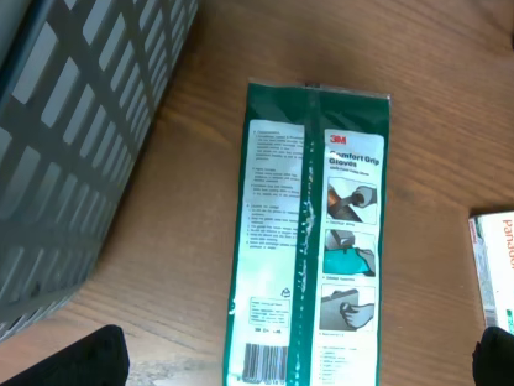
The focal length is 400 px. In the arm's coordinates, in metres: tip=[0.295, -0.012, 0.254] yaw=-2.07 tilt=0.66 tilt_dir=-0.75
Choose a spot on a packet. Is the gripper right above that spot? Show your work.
Packet: at (302, 349)
Where the gripper would land: (239, 300)
Offset right in the picture: about 0.052 m
Offset up in the picture: about -0.040 m
Picture right, in the arm's axes = (cos(yaw), sin(yaw)) = (cos(-2.07), sin(-2.07)) = (-0.479, -0.878)
Picture up, in the arm's axes = (-sin(yaw), cos(yaw)) = (0.878, -0.479)
Move = offset right * picture right + offset up * picture up = 0.052 * (-0.479, -0.878) + (-0.040) * (0.878, -0.479) = (-0.060, -0.026) m
New position = tip + move = (0.295, -0.012) + (-0.060, -0.026) = (0.235, -0.038) m
Length of the move = sqrt((-0.060)^2 + (-0.026)^2) = 0.065 m
Lined up (within 0.02 m)? 0.065 >= 0.02, so no
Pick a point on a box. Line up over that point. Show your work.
Box: at (508, 270)
Where the gripper would land: (239, 300)
Offset right in the picture: about 0.246 m
Offset up in the picture: about 0.028 m
Picture right, in the arm's axes = (cos(yaw), sin(yaw)) = (cos(-2.07), sin(-2.07)) = (-0.479, -0.878)
Picture up, in the arm's axes = (-sin(yaw), cos(yaw)) = (0.878, -0.479)
Move = offset right * picture right + offset up * picture up = 0.246 * (-0.479, -0.878) + 0.028 * (0.878, -0.479) = (-0.093, -0.229) m
New position = tip + move = (0.295, -0.012) + (-0.093, -0.229) = (0.202, -0.241) m
Length of the move = sqrt((-0.093)^2 + (-0.229)^2) = 0.247 m
Lined up already (within 0.02 m)? 0.247 >= 0.02, so no
